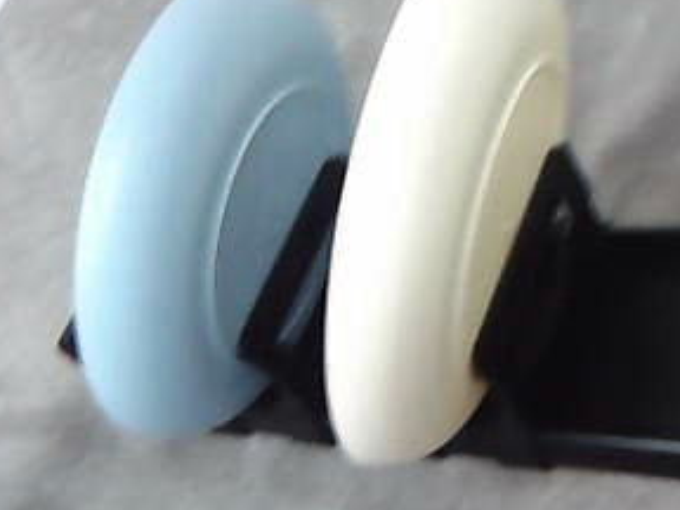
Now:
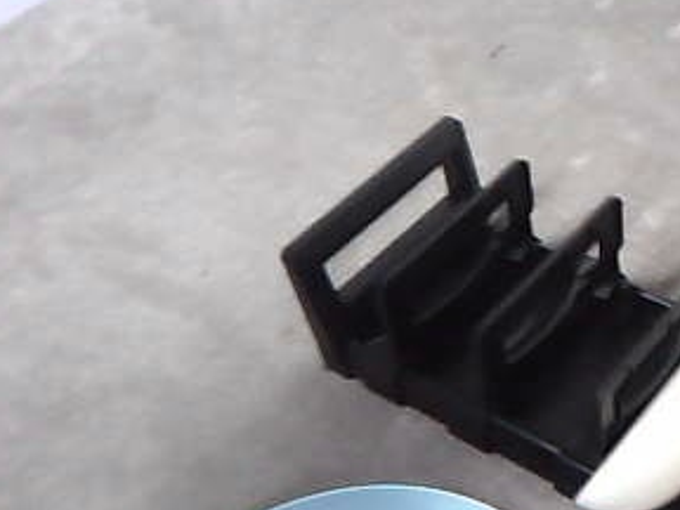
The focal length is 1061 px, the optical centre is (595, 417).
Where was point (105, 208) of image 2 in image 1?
out of view
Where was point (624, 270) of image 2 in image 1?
hidden
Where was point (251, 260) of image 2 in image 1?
hidden
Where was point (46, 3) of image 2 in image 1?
out of view
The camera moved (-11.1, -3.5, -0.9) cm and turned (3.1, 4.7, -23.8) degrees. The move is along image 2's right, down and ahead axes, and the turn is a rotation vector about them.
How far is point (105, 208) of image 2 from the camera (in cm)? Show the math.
Match in image 1: out of view, so can't triangulate
Depth by eye ≈ 62.8 cm
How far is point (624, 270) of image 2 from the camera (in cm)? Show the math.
Match in image 1: hidden, so can't triangulate
Depth by eye ≈ 56.3 cm
